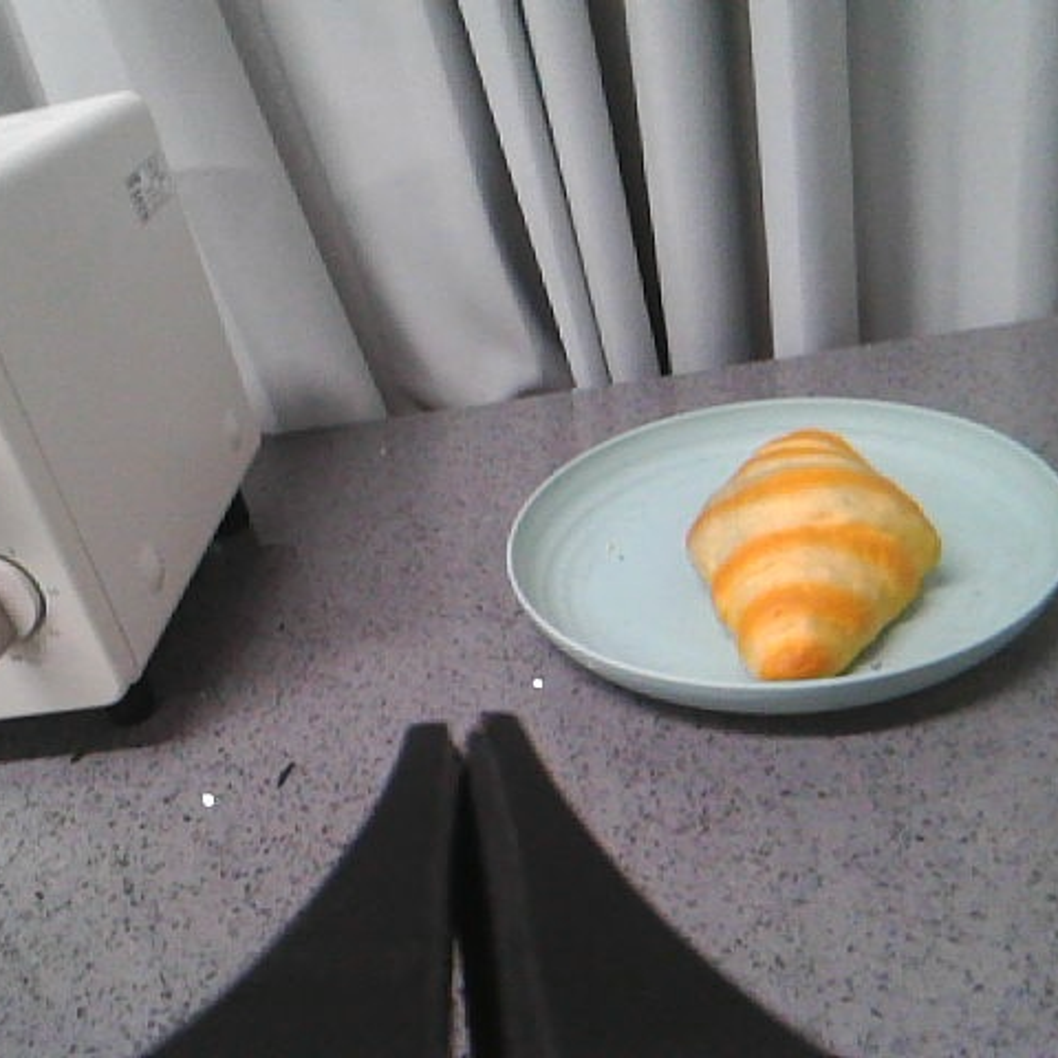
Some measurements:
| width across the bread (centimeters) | 7 |
